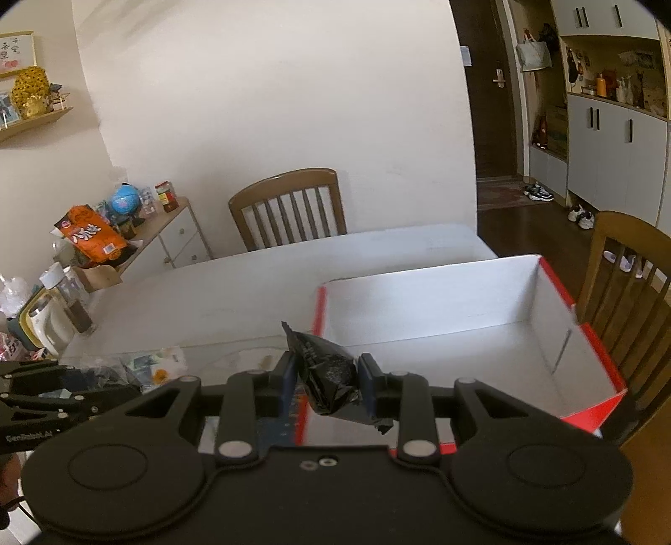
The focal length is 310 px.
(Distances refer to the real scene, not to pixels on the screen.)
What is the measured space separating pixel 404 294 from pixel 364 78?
1.035 meters

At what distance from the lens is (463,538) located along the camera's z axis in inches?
1.30

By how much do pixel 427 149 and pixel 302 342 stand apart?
1.260m

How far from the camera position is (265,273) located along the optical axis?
2.141 ft

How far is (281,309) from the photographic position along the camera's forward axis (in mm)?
538

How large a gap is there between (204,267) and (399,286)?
1.828 feet

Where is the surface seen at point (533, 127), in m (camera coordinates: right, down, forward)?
(1.907, -1.487, 2.164)

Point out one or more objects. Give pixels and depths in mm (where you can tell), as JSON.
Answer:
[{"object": "table", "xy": [235, 289], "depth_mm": 626}, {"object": "box", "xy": [596, 356]}, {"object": "glossy black packet", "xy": [329, 373], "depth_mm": 129}]

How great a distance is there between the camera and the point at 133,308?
2.225 ft

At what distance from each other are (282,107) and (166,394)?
4.128 feet

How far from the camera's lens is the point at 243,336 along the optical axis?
0.503 meters

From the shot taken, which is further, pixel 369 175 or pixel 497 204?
pixel 497 204

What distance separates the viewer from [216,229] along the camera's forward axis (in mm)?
1407

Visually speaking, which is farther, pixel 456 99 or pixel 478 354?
pixel 456 99

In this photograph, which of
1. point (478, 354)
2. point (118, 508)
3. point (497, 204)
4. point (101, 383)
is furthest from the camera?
point (497, 204)

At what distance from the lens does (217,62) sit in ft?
3.140

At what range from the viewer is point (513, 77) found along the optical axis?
2.015 m

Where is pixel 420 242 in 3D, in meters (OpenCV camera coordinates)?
(0.187, -0.089, 0.613)
